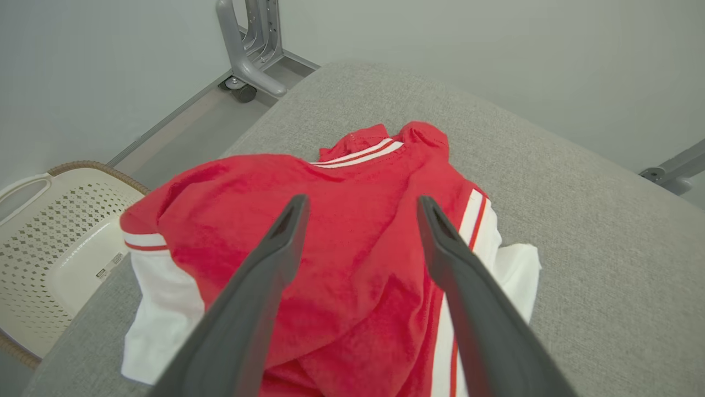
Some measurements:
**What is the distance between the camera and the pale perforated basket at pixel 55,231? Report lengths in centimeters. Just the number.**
43

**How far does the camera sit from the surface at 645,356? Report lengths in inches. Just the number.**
7

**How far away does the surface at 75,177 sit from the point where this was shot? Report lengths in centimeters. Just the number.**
42

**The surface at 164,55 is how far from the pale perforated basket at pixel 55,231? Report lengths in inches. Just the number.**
14

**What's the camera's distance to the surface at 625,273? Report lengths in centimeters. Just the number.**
22

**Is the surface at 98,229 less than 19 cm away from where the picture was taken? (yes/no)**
no

